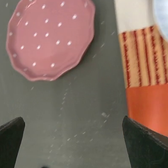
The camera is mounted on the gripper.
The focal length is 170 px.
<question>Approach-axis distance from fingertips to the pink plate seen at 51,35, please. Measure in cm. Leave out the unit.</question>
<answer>22.4</answer>
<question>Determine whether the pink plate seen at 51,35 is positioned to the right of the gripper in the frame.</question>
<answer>no</answer>
